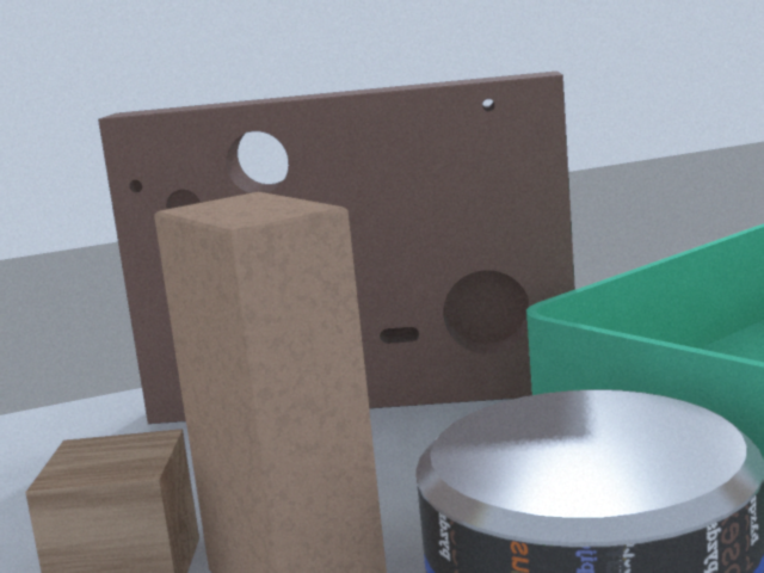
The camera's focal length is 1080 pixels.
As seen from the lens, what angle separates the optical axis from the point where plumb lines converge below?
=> 76 degrees
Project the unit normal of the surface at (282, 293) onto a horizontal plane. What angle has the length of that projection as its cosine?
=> 0 degrees
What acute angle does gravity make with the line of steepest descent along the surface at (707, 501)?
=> 45 degrees
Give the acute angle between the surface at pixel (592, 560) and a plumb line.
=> 0 degrees
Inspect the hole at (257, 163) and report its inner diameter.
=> 2cm
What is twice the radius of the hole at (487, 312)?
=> 3cm
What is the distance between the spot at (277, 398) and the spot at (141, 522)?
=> 6cm
